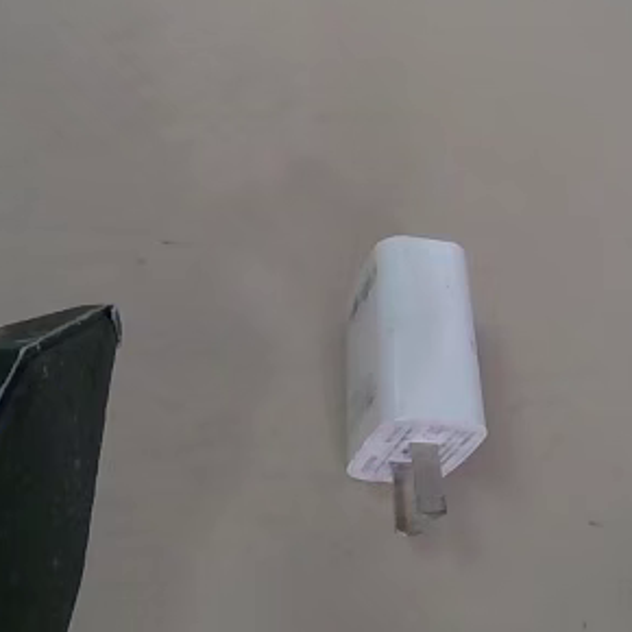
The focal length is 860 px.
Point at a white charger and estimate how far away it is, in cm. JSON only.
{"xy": [415, 412], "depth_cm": 17.5}
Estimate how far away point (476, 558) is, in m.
0.194
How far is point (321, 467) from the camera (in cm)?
20.1
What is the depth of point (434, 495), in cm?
18.1
